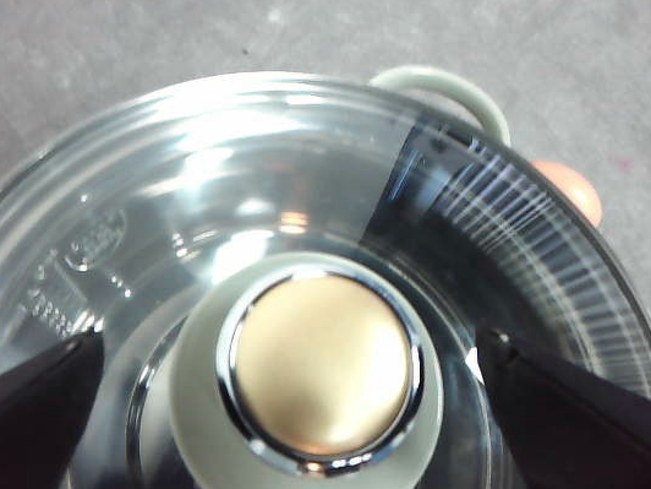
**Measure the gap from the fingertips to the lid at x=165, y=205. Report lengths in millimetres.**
105 millimeters

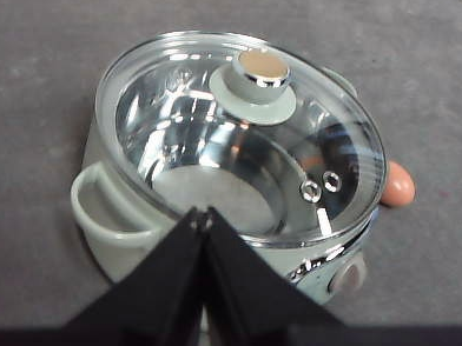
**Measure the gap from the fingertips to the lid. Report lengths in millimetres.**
396 millimeters

